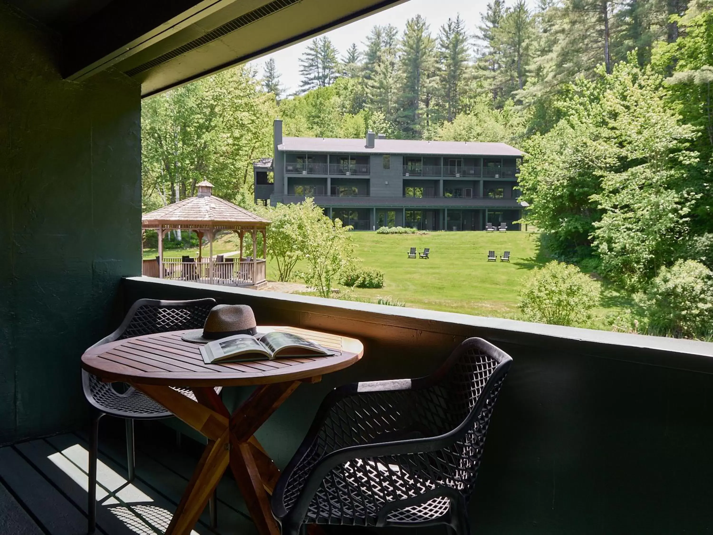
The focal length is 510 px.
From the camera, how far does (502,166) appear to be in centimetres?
2958

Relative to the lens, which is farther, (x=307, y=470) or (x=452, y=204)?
(x=452, y=204)

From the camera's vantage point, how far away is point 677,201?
709 inches

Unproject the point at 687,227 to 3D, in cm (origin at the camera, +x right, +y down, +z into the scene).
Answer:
(1163, -140, 1780)

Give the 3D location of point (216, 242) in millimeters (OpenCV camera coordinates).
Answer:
(-7705, -1394, 27891)

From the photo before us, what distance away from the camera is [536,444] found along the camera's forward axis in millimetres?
1238

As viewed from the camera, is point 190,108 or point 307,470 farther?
point 190,108

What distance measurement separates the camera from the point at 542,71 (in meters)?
24.6

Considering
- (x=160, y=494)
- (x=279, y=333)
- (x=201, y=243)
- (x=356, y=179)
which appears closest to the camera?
(x=279, y=333)

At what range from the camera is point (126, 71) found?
9.14 feet

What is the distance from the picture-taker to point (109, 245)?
2.79m

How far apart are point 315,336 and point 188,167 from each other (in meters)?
25.0

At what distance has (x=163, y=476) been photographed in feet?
7.12

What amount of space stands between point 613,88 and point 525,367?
23737 mm

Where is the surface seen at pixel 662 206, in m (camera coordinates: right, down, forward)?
(10.74, -2.16, 17.77)

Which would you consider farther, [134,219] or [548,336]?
[134,219]

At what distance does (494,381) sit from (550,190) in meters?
23.6

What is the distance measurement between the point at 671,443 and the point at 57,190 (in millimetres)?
2743

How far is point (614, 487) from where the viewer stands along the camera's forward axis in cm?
111

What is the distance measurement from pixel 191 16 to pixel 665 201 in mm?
19694

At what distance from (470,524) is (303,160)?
27.4m

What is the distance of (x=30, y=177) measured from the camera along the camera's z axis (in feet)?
8.10

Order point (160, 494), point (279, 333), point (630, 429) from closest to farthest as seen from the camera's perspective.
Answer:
point (630, 429) → point (279, 333) → point (160, 494)
